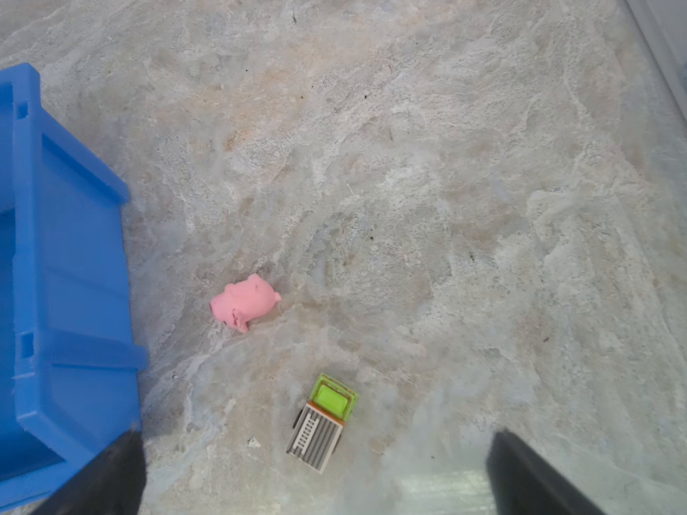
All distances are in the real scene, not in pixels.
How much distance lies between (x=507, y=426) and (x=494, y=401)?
0.62 inches

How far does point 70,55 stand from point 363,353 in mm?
408

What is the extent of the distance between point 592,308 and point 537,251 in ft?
0.169

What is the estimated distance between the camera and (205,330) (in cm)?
27.7

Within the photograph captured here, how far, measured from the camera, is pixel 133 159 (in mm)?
321

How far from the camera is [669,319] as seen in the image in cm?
27.2

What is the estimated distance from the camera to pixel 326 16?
0.359 m

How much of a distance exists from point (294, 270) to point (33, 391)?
17.0 centimetres

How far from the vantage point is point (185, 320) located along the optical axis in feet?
0.917

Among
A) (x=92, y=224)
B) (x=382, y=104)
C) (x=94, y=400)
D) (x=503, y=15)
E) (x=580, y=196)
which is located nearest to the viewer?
(x=94, y=400)

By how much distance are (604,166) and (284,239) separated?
265mm

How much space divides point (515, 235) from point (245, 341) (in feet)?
0.726

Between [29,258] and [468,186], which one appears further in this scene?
[468,186]

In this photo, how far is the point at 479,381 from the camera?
10.38 inches

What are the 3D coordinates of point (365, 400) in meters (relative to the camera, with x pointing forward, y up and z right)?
(0.262, -0.094, 0.014)

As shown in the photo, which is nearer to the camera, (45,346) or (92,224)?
(45,346)

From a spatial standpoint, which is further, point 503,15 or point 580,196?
point 503,15

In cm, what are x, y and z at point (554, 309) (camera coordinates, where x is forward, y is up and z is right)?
(27.6, -3.5, 15.1)

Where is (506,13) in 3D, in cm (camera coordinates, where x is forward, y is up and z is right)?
(35.2, 22.0, 15.6)

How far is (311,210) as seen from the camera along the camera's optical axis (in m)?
0.302

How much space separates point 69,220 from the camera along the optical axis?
0.230m

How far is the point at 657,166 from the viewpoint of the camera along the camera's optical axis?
304 millimetres

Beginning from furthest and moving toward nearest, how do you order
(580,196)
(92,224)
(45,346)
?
(580,196), (92,224), (45,346)
